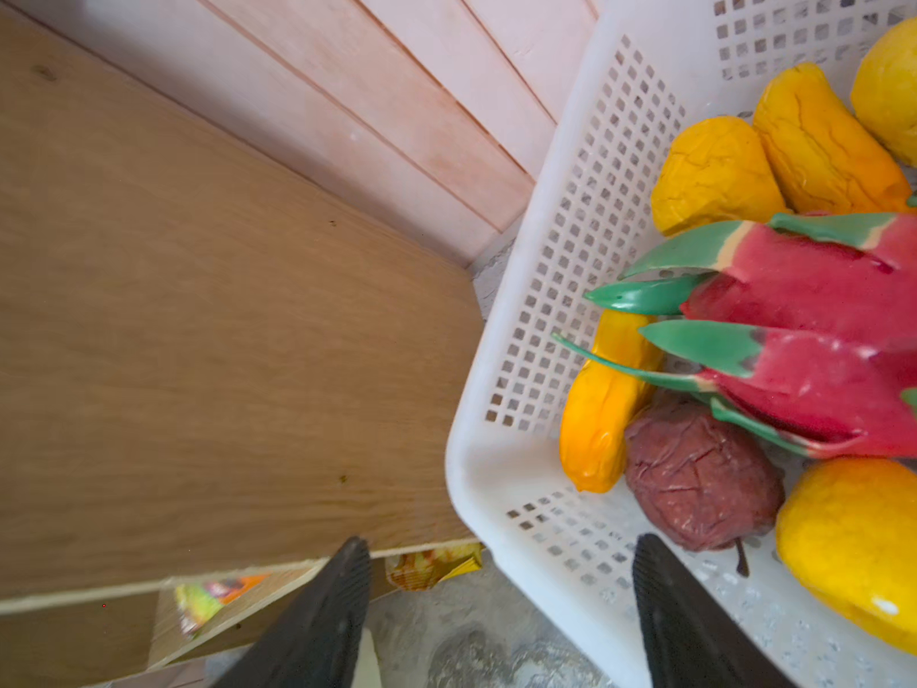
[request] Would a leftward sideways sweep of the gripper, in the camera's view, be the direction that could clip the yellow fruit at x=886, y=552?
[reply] no
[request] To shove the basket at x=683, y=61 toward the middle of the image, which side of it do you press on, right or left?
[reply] right
